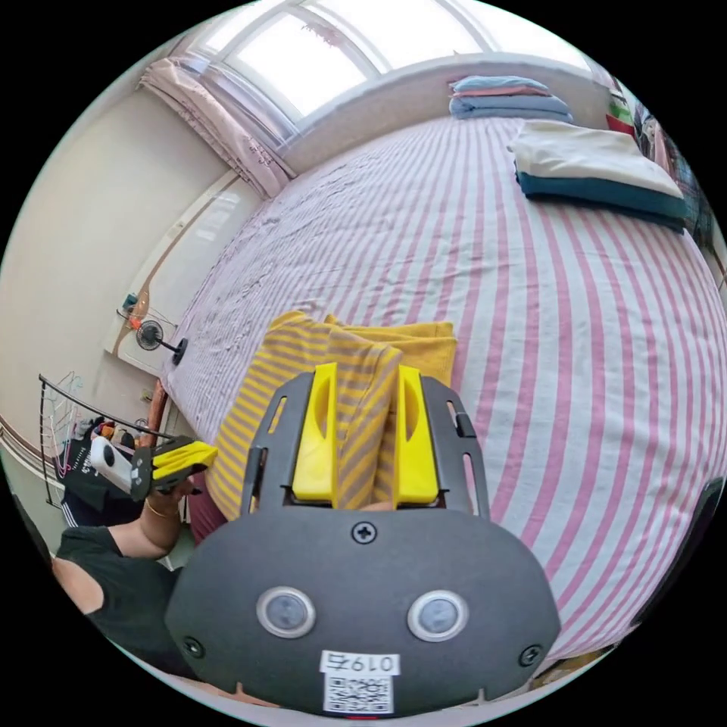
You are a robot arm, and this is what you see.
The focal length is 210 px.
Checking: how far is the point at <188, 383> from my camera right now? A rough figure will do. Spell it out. eighty-nine centimetres
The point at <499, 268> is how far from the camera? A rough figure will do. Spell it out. twenty-eight centimetres
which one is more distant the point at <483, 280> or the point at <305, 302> the point at <305, 302>
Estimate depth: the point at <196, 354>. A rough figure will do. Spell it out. one hundred two centimetres
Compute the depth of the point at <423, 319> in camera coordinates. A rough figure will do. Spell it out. thirty-two centimetres
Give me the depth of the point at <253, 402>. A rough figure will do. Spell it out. thirty-seven centimetres
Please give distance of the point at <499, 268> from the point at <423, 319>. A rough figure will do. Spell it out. fifteen centimetres
